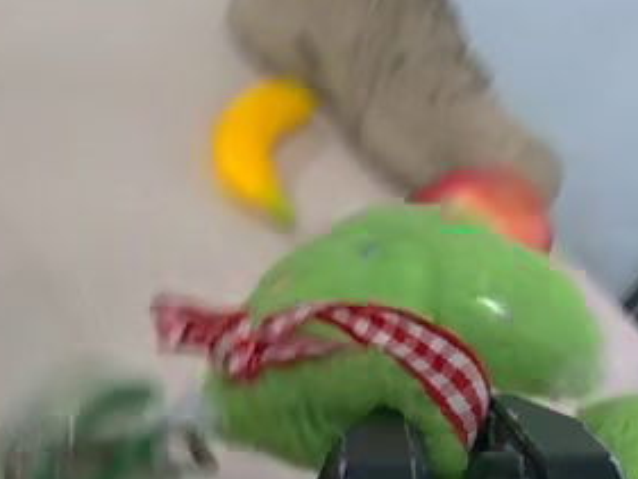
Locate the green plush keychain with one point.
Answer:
(414, 323)

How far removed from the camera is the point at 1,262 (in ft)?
1.319

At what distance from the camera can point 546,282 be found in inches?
4.79

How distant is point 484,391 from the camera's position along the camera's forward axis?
9.0cm

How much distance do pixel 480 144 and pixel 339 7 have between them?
129mm

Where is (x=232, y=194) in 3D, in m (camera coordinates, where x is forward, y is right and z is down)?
(0.510, -0.048, -0.025)

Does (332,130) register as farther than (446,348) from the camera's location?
Yes

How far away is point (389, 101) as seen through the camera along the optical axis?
58.4cm

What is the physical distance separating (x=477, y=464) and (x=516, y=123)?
546mm

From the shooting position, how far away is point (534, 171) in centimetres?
57.4

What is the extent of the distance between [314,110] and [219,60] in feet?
0.256

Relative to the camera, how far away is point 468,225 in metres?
0.123

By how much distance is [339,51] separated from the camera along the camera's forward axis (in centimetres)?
59.7

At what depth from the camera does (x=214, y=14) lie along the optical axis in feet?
2.191

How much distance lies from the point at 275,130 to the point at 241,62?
103mm

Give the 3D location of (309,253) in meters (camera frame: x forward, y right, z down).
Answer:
(0.120, -0.001, 0.002)
